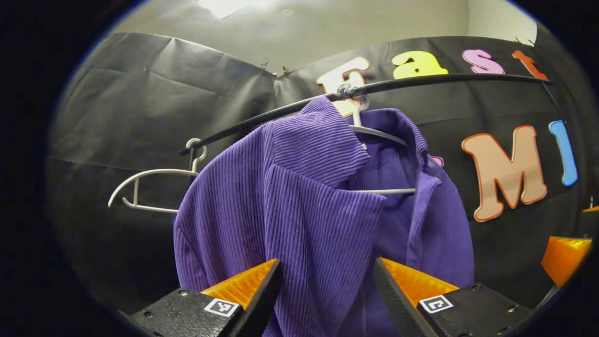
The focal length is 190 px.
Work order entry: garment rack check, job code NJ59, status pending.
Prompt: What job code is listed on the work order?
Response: The job code listed is NJ59.

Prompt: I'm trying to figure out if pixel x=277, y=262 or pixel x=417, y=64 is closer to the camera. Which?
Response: Pixel x=277, y=262, by the look of it.

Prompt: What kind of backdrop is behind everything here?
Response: A black sheet with colorful letters

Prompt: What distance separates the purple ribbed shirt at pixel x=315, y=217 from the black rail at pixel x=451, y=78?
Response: 11.4 inches or so.

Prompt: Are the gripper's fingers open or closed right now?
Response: Open

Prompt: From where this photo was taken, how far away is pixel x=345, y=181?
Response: I'd estimate 5.7 inches.

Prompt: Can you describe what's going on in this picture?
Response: A purple ribbed garment hangs from a white hanger on a black rail, with another white hanger beside it. Behind them is a black sheet-like backdrop decorated with colorful letters. Two gripper fingers with orange parts and square black-and-white markers reach in from the bottom.

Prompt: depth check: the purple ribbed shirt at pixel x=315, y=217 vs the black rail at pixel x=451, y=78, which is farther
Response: That would be the black rail.

